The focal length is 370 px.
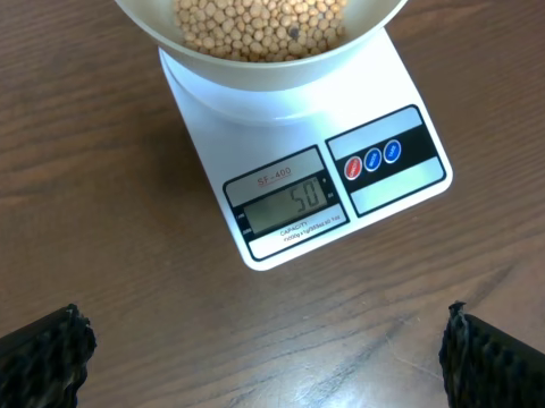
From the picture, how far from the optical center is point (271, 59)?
0.222 metres

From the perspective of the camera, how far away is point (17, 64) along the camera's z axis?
0.880 feet

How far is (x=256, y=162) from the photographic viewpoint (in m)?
0.241

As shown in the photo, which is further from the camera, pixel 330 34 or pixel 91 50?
pixel 91 50

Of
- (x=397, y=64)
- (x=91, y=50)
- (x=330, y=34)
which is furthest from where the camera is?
(x=91, y=50)

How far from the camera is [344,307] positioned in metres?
0.249

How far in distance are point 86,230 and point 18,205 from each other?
0.052 m

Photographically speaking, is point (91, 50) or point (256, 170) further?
point (91, 50)

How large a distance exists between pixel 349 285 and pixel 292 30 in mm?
168

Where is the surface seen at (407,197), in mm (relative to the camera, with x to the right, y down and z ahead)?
(89, -4, 246)

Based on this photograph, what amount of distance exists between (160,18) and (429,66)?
0.639ft

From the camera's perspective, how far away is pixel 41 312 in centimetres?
24.3

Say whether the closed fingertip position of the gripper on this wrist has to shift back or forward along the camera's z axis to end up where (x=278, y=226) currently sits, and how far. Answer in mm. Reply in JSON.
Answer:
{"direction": "forward", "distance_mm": 144}

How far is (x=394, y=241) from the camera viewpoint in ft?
0.842

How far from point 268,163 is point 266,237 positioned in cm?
4.8

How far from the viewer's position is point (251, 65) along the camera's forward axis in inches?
6.38

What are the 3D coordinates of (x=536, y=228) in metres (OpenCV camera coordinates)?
(0.186, 0.017, 0.259)

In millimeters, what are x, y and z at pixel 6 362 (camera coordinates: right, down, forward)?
(-49, 29, 67)

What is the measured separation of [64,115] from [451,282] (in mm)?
298

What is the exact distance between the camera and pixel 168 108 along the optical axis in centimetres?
26.7

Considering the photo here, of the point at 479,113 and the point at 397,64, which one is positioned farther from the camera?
the point at 479,113

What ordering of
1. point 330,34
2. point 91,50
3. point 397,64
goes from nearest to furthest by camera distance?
1. point 330,34
2. point 397,64
3. point 91,50

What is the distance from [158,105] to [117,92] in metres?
0.032

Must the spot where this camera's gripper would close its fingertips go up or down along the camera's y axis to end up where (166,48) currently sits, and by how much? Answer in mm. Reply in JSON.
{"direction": "up", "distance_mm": 105}

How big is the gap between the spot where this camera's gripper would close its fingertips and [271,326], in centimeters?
15.9

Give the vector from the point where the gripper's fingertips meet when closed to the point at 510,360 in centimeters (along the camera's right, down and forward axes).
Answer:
(4.7, -0.4, -2.5)

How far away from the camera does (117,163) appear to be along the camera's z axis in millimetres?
259
